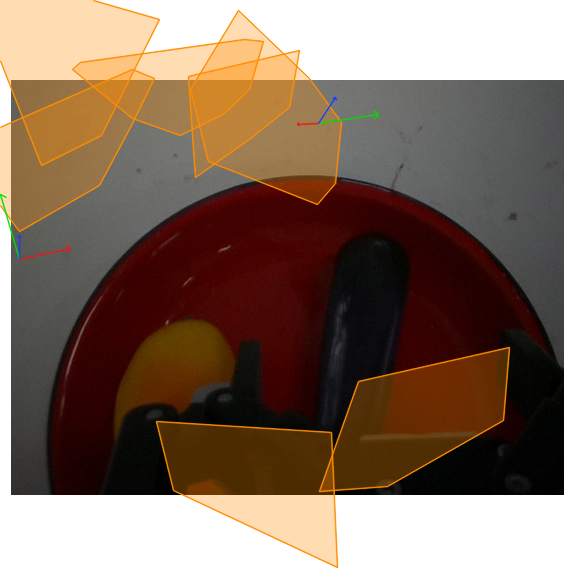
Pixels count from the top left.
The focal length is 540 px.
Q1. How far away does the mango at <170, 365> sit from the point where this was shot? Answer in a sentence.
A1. The range from the camera to the mango at <170, 365> is 25.0cm.

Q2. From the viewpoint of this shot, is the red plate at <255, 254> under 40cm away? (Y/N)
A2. Y

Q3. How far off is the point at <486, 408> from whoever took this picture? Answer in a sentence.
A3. The depth at the point at <486, 408> is 26.6cm.

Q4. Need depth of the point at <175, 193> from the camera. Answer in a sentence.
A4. Seen from the camera, the point at <175, 193> lies at a depth of 32.9cm.

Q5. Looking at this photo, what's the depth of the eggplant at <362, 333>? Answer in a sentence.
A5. Relative to the camera, the eggplant at <362, 333> sits at a depth of 25.2cm.

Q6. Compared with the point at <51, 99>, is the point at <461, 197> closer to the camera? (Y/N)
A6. Y

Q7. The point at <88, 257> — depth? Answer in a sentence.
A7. The range from the camera to the point at <88, 257> is 32.0cm.

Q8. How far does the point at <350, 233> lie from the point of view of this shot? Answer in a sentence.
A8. Along the camera's viewing axis, the point at <350, 233> is 29.7cm out.

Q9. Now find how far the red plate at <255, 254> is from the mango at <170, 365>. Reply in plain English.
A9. Straight-line distance, the mango at <170, 365> to the red plate at <255, 254>: 8.5cm.

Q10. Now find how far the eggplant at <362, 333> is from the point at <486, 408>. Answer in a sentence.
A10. A straight line from the point at <486, 408> to the eggplant at <362, 333> would be 7.5cm long.

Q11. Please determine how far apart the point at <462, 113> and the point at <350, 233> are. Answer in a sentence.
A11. Measured in 3D, the distance from the point at <462, 113> to the point at <350, 233> is 11.1cm.

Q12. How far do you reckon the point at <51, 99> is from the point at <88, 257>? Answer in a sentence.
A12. The distance from the point at <51, 99> to the point at <88, 257> is 12.4cm.

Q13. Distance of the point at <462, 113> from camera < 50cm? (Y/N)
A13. Y

